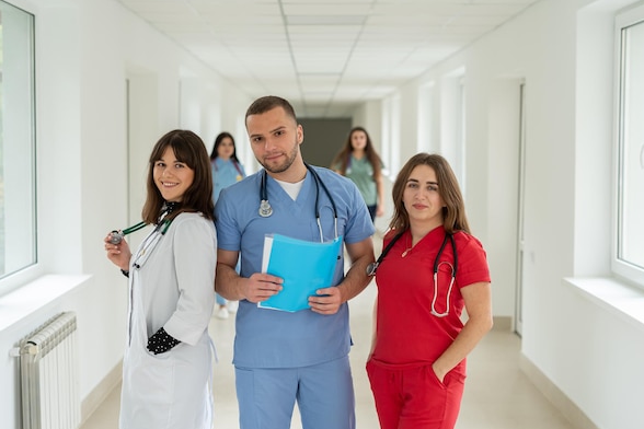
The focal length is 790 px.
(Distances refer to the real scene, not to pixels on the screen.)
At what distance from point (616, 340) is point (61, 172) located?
2888 millimetres

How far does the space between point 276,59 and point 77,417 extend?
5381 mm

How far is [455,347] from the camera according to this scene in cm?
240

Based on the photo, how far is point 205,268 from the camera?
2.38 m

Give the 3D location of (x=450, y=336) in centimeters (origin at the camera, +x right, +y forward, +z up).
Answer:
(40, 246, -38)

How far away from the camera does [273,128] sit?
246cm

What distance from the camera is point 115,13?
16.2ft

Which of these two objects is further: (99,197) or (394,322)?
(99,197)

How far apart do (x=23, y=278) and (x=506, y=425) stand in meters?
2.63

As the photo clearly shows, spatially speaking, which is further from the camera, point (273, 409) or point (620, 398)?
point (620, 398)

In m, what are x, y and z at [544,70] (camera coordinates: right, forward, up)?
(1.37, 4.89, 0.88)

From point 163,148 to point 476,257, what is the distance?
1.02m

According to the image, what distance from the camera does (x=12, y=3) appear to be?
3.80m

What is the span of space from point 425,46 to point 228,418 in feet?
13.8

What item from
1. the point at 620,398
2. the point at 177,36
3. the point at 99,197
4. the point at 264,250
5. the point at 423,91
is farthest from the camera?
the point at 423,91

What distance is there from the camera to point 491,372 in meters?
5.37

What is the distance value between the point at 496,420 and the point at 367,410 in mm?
721

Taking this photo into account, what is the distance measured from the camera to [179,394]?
2.40 metres

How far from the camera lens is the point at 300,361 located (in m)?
2.50

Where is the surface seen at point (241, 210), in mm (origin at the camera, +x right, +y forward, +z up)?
(-255, 2518, 12)

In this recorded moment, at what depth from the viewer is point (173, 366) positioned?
2.39 metres

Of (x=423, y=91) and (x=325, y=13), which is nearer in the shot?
(x=325, y=13)

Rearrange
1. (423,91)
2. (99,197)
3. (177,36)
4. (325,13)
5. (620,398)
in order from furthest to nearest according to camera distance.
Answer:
(423,91) → (177,36) → (325,13) → (99,197) → (620,398)
